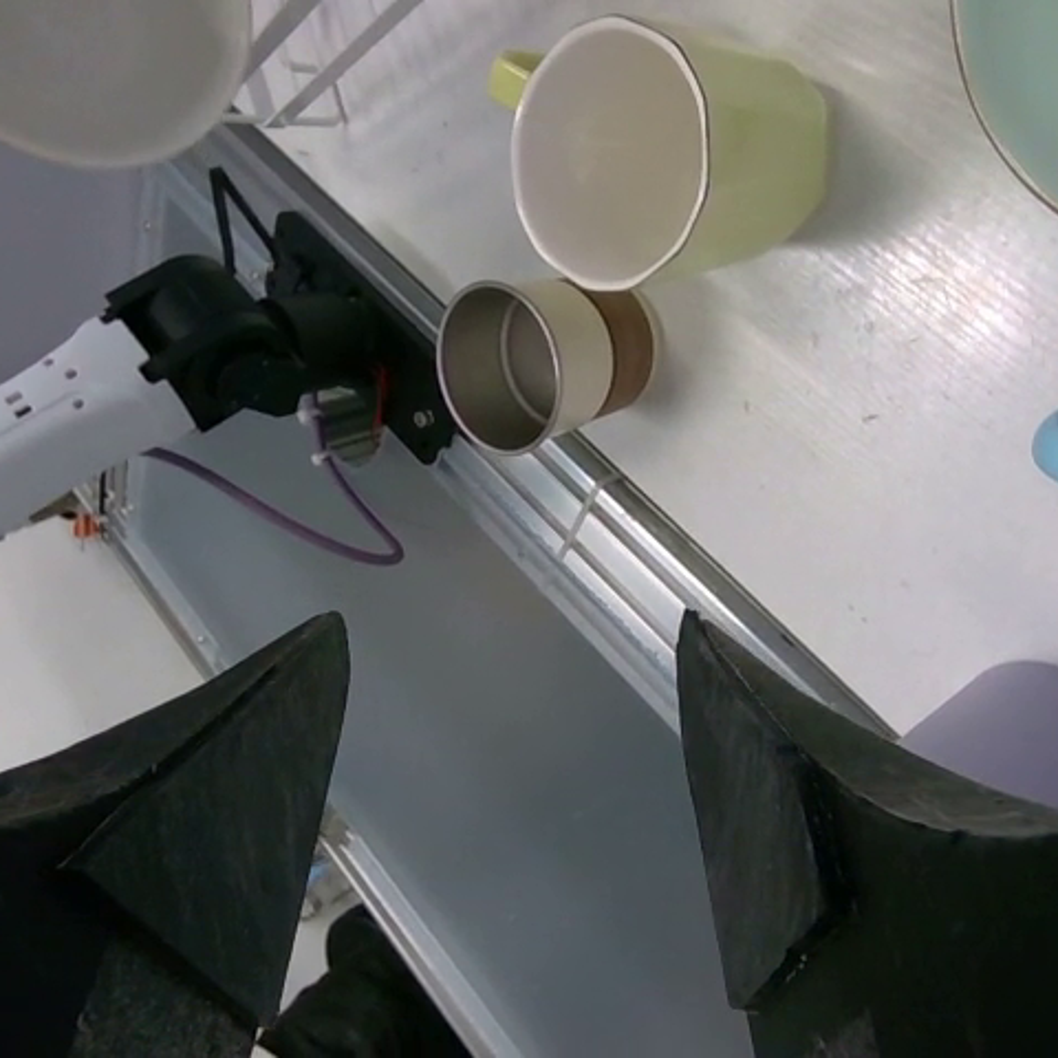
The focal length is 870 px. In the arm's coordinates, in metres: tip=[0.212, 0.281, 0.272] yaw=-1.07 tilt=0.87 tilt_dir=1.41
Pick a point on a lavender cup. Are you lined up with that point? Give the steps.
Lavender cup: at (1030, 730)
Spot straight below the gripper: (1003, 382)
Error right in the picture ≈ 0.046 m
Error up in the picture ≈ -0.103 m
Picture right, in the arm's axes = (cos(yaw), sin(yaw)) = (cos(-1.07), sin(-1.07)) = (0.480, -0.877)
Picture up, in the arm's axes = (-sin(yaw), cos(yaw)) = (0.877, 0.480)
Move = error right × picture right + error up × picture up = 0.046 × (0.480, -0.877) + (-0.103) × (0.877, 0.480) = (-0.068, -0.090) m
Goal = tip + move = (0.212, 0.281) + (-0.068, -0.090) = (0.144, 0.191) m
Distance to move = √((-0.068)² + (-0.090)²) = 0.113 m
Lined up (within 0.02 m)? 0.113 ≥ 0.02, so no
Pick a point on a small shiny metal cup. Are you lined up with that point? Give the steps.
Small shiny metal cup: at (534, 364)
Spot straight below the gripper: (1003, 382)
Error right in the picture ≈ -0.211 m
Error up in the picture ≈ -0.018 m (measured in the arm's xy plane; from this camera angle, the point appears above the landing spot)
Picture right, in the arm's axes = (cos(yaw), sin(yaw)) = (cos(-1.07), sin(-1.07)) = (0.480, -0.877)
Picture up, in the arm's axes = (-sin(yaw), cos(yaw)) = (0.877, 0.480)
Move = error right × picture right + error up × picture up = -0.211 × (0.480, -0.877) + (-0.018) × (0.877, 0.480) = (-0.117, 0.176) m
Goal = tip + move = (0.212, 0.281) + (-0.117, 0.176) = (0.095, 0.457) m
Distance to move = √((-0.117)² + 0.176²) = 0.211 m
Lined up (within 0.02 m)? 0.211 ≥ 0.02, so no
